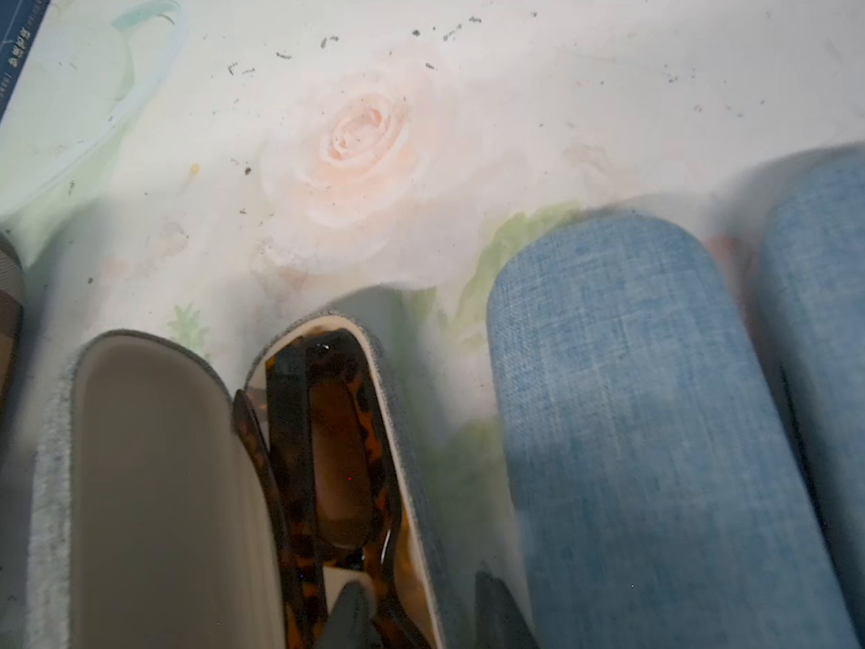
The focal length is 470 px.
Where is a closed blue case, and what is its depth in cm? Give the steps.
Position in the image: (762, 439)
Endpoints: (523, 549), (795, 456)
Apparent size = √((795 - 523)² + (549 - 456)²) = 287 px
Real size ≈ 6.1 cm
Distance from the camera = focal length × real size / apparent size = 470 × 6.1 / 287 = 10.0 cm
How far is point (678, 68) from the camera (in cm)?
16.9
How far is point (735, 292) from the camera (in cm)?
14.4
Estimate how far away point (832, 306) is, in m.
0.10
